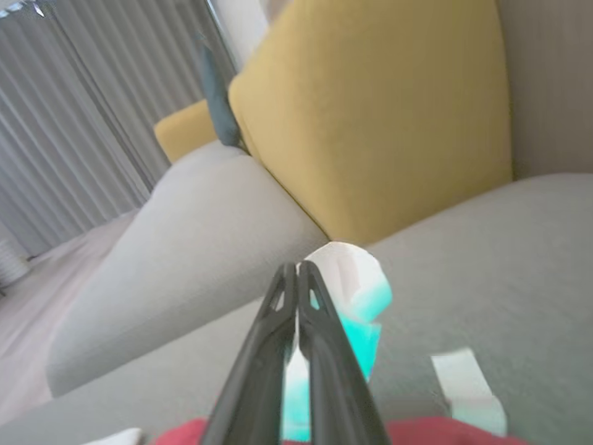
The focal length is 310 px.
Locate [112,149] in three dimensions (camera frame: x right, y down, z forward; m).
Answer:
(-1.929, -0.765, 3.220)

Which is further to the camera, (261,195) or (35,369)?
(35,369)

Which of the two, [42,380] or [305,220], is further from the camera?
[42,380]

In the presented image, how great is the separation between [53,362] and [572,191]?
0.79 metres

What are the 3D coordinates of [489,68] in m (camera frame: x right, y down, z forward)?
(0.263, -0.209, 0.426)

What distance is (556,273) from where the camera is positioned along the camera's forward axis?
0.23m

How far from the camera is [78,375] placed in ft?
1.56

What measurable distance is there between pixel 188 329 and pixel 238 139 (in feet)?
4.69

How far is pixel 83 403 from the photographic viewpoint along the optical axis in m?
0.31

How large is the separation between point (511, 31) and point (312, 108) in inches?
11.94

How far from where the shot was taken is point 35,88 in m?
2.91

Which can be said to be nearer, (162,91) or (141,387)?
(141,387)

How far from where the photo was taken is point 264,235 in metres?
0.57

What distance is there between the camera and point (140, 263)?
635 mm

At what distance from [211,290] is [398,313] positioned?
1.128 ft

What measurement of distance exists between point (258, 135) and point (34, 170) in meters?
3.29

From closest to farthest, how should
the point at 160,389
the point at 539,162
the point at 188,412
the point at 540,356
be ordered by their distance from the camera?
1. the point at 540,356
2. the point at 188,412
3. the point at 160,389
4. the point at 539,162

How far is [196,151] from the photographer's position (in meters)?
2.31

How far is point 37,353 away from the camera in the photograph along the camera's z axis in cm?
127.3

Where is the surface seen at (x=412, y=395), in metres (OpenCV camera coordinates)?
(0.072, 0.107, 0.180)

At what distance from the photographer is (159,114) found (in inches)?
127.44

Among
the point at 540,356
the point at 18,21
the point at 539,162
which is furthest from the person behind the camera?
the point at 18,21

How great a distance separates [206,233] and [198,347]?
1.162ft
